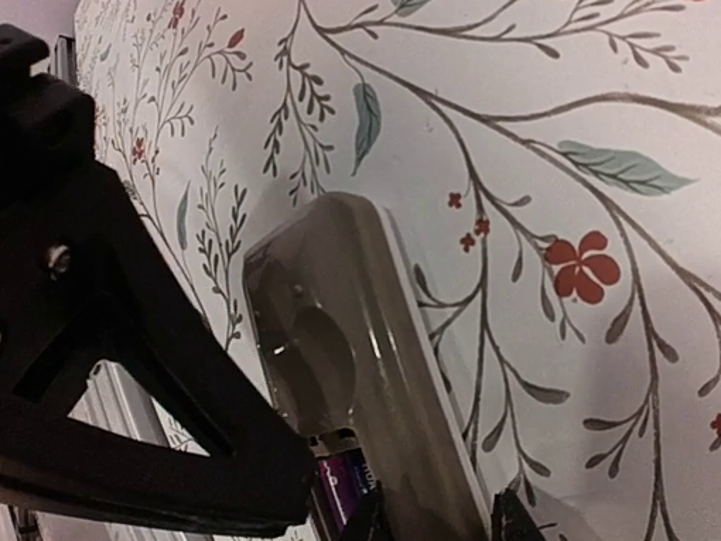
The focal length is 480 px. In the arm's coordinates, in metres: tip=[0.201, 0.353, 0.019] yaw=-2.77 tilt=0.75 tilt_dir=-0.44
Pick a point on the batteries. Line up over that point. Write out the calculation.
Batteries: at (338, 478)
Where the gripper would land: (437, 508)
Gap right in the picture ~ -0.023 m
Gap up in the picture ~ 0.004 m
Picture right, in the arm's axes = (cos(yaw), sin(yaw)) = (cos(-2.77), sin(-2.77)) = (-0.932, -0.363)
Picture up, in the arm's axes = (-sin(yaw), cos(yaw)) = (0.363, -0.932)
Move = gap right * picture right + gap up * picture up = -0.023 * (-0.932, -0.363) + 0.004 * (0.363, -0.932) = (0.023, 0.005) m
Target = tip + move = (0.201, 0.353) + (0.023, 0.005) = (0.224, 0.358) m
Distance to move = sqrt(0.023**2 + 0.005**2) = 0.024 m
Already lined up (within 0.02 m)? 0.024 >= 0.02, so no
